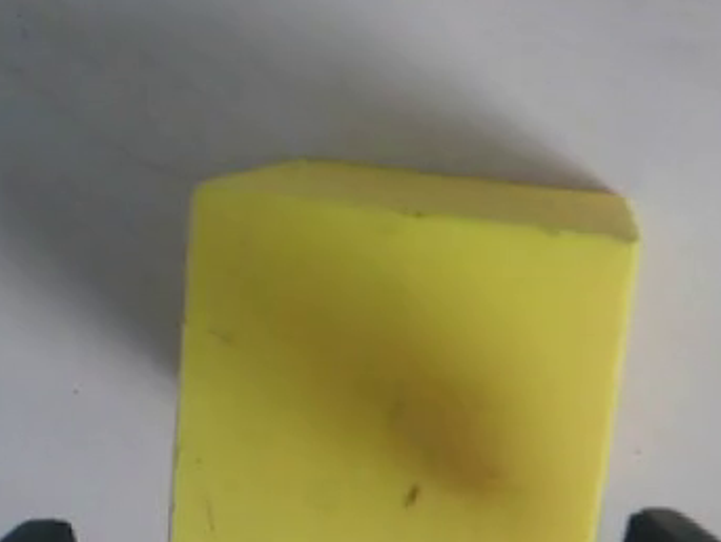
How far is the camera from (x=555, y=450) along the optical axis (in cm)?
13.7

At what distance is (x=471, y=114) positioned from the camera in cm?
19.4

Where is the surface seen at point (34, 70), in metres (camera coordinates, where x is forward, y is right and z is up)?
(0.211, -0.066, 0.041)

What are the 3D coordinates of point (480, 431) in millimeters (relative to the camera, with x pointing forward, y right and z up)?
(139, 16, -22)

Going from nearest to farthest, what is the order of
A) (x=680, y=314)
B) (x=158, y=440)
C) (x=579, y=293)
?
(x=579, y=293), (x=680, y=314), (x=158, y=440)

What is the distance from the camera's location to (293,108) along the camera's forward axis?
0.660 ft

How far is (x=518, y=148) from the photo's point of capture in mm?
194

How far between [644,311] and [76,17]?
12.4cm

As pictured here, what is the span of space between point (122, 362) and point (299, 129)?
0.063m

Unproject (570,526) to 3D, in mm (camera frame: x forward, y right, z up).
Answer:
(138, 28, -34)

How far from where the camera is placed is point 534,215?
0.147 m

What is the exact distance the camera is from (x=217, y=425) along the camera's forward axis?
0.147m

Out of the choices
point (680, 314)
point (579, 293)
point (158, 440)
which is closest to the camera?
point (579, 293)

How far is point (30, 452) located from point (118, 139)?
72 mm

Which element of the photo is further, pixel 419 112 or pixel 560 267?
pixel 419 112

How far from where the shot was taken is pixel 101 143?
0.211m

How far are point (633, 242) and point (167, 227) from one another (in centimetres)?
10.8

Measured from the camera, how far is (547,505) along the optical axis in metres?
0.138

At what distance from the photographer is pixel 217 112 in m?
0.205

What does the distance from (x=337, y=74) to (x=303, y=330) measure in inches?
2.86

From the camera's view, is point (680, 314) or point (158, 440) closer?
point (680, 314)

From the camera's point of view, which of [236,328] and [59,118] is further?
[59,118]
